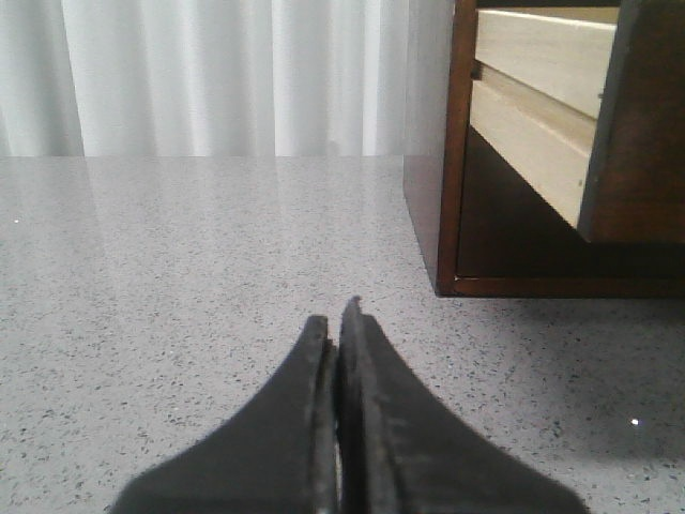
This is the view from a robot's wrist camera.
> Say the depth of pixel column 295, row 356. I need it in cm. Use a full sentence.
The distance between the lens and pixel column 295, row 356 is 10.2 cm.
> What's the distance to pixel column 304, row 228 from the camera position? I need it in cm. Use a full sentence.
In this image, the depth of pixel column 304, row 228 is roughly 48.0 cm.
> Tell me which of pixel column 478, row 140 and pixel column 96, row 404 is more distant from the lens. Use a full sentence.
Given pixel column 478, row 140 and pixel column 96, row 404, the farther one from the lens is pixel column 478, row 140.
> Pixel column 253, row 133 vs pixel column 259, row 246: is the first one nearer the camera? Reply YES or NO.
NO.
> Report the depth value at pixel column 99, row 238. I need it in cm. Use a full sentence.
The z-distance from the camera to pixel column 99, row 238 is 46.2 cm.
> Quick check: how far is pixel column 478, row 140 from pixel column 99, row 238? I need it in cm. Use a full sentence.
Measured point to point, pixel column 478, row 140 and pixel column 99, row 238 are 33.5 cm apart.
